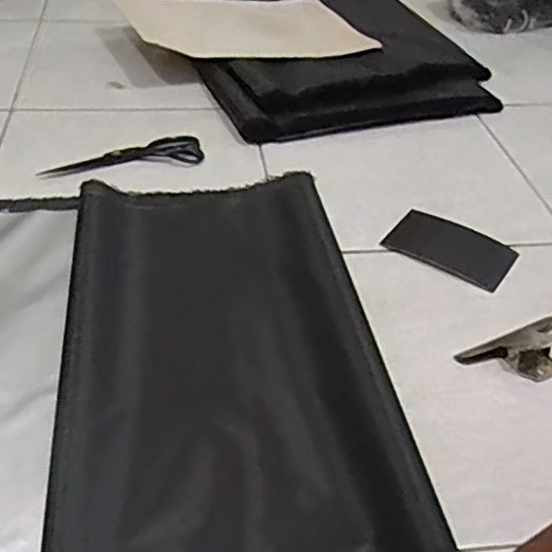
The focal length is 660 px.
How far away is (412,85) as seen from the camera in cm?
118.8

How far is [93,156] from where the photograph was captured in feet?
3.224

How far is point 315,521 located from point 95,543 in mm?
183

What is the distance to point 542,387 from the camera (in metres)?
0.722

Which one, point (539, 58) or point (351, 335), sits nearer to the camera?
point (351, 335)

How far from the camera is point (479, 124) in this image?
1.174 m

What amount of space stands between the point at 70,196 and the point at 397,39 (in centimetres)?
80.3

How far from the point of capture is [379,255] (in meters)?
0.857

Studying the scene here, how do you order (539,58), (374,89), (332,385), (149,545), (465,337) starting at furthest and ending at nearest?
(539,58), (374,89), (465,337), (332,385), (149,545)

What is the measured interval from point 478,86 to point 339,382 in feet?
2.590

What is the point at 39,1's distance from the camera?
1.453 metres

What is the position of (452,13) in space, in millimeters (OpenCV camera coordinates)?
(405, -603, 1526)

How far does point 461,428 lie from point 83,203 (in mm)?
542

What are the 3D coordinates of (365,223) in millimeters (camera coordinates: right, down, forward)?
(121, -71, 899)

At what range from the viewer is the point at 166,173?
961 mm

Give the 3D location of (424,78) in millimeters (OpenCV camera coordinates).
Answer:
(267, -357, 1202)

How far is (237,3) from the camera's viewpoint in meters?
1.409

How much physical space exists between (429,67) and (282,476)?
2.867 ft

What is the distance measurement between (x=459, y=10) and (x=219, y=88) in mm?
682

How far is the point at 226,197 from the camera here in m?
0.911

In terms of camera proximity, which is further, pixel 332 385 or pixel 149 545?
pixel 332 385

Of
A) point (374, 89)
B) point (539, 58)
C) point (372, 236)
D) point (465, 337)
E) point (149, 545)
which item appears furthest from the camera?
point (539, 58)

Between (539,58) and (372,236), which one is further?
(539,58)
